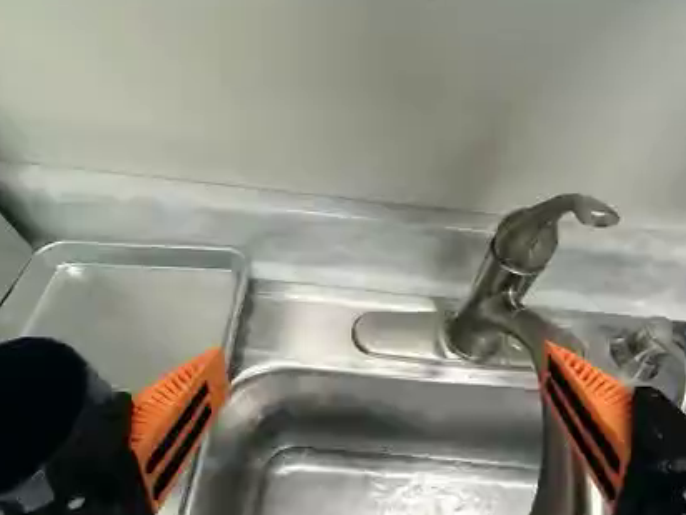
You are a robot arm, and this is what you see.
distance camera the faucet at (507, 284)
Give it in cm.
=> It's 31.5 cm away.
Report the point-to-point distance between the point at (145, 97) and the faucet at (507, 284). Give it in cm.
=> Looks like 34.9 cm.
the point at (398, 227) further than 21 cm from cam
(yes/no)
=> Yes.
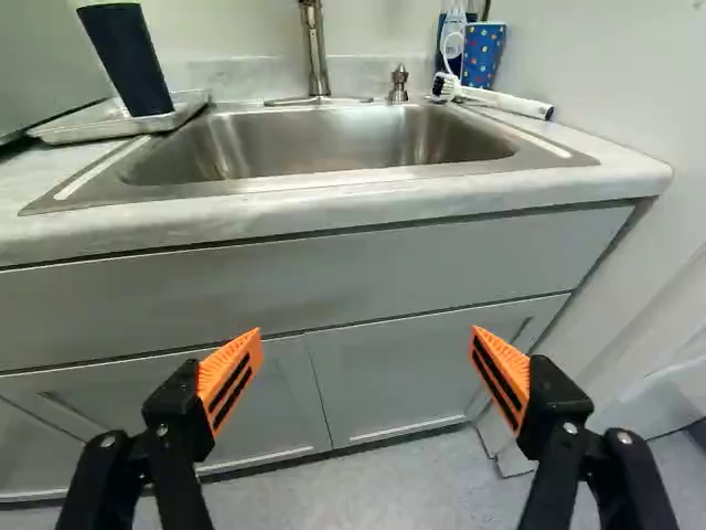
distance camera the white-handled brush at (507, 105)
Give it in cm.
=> It's 51.1 cm away.
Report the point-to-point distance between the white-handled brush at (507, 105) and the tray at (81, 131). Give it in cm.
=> Looks like 72.3 cm.
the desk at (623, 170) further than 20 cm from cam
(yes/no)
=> Yes.
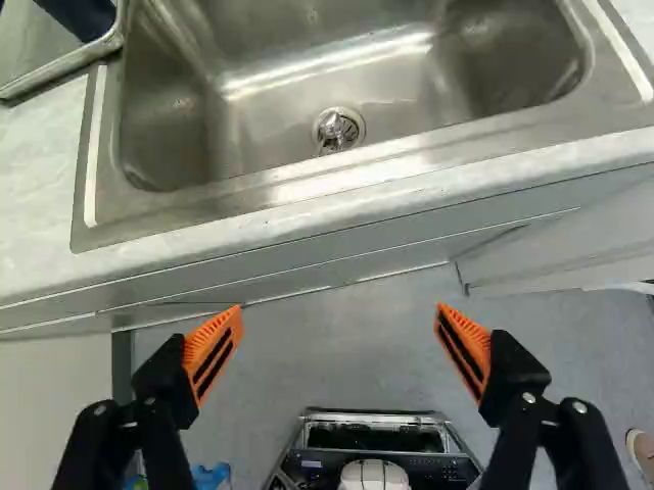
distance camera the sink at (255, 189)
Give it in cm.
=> It's 25.3 cm away.
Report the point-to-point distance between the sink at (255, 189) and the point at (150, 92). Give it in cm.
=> Looks like 24.8 cm.
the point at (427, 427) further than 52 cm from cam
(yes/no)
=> Yes.
